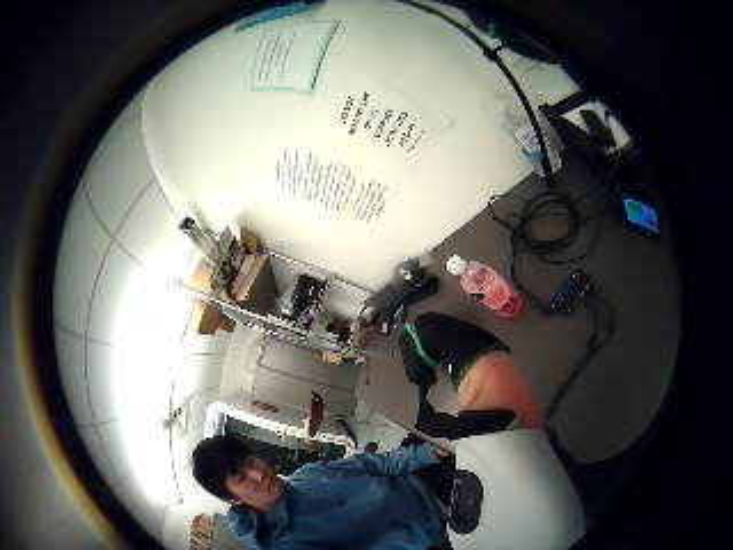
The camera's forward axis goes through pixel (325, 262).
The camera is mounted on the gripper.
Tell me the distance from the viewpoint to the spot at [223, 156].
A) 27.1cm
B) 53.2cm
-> B
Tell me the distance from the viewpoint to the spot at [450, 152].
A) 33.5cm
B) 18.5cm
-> A
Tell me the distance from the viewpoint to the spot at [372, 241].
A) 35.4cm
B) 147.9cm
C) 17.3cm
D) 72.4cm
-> D
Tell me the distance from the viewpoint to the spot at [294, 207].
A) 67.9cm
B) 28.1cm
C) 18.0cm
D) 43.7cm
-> A
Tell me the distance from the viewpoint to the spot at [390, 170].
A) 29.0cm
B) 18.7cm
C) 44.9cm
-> C
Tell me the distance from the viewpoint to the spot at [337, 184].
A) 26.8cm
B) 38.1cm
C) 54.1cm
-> C
